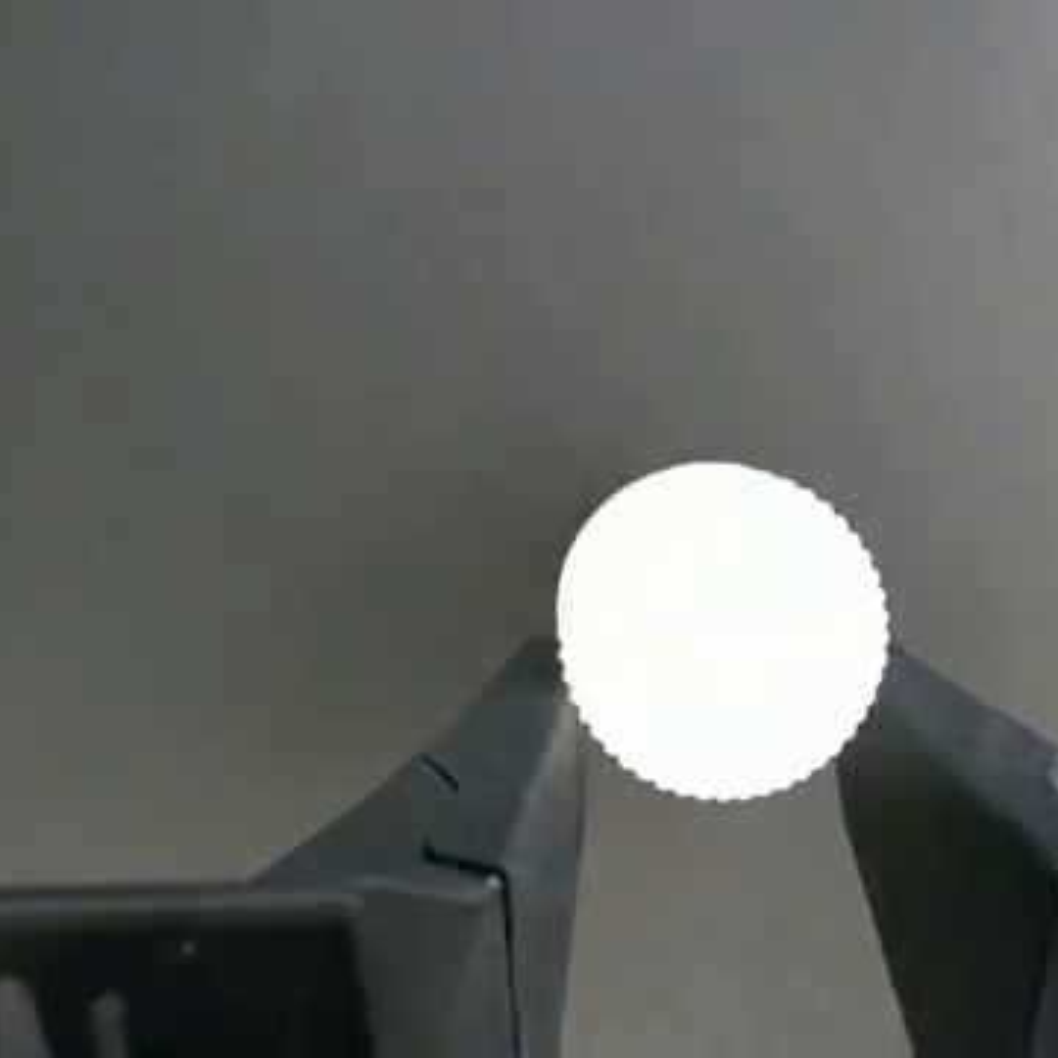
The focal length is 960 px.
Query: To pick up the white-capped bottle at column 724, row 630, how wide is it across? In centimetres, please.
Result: around 3.1 cm
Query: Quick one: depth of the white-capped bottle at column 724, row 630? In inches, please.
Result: around 3.5 in
